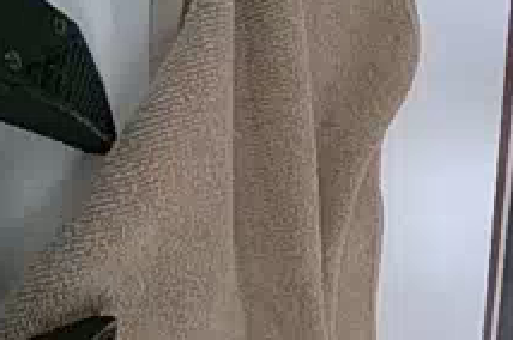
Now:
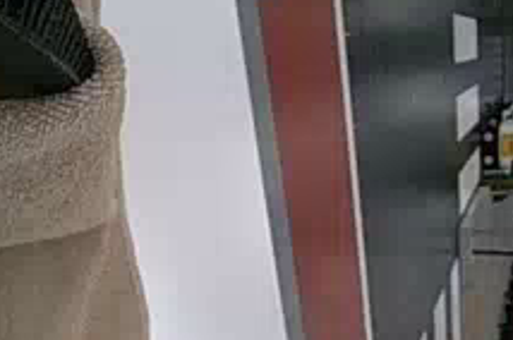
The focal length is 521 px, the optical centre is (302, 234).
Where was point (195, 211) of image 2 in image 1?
[438, 278]
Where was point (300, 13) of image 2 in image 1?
hidden
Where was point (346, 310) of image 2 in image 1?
hidden
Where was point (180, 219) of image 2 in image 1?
[428, 285]
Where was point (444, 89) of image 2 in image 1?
out of view
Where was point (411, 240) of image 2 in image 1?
out of view
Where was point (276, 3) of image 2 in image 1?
hidden
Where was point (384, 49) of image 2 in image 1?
out of view
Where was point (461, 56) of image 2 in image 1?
out of view
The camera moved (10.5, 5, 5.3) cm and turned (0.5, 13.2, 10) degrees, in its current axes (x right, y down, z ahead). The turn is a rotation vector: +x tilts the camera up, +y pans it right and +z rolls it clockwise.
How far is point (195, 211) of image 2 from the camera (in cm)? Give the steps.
Match in image 1: (438, 278)
Lens distortion: small
Corrected for the turn = (438, 278) rotated by (-0.5, -13.2, -10) degrees = (321, 268)
Disparity in x = 321 - 195 = 126 px
Pixels from centre = 321 - 302 = 19 px
Depth = (focal length × move right - pixels from centre × move ahead) / disparity = (521 × 10.5 - 19 × 5.3) / 126 = (5470.5 - 100.7) / 126 = 5369.8 / 126 = 42.6 cm
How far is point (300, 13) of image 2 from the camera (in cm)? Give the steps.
Match in image 1: hidden, so can't triangulate
Estimated depth ≈ 247.5 cm
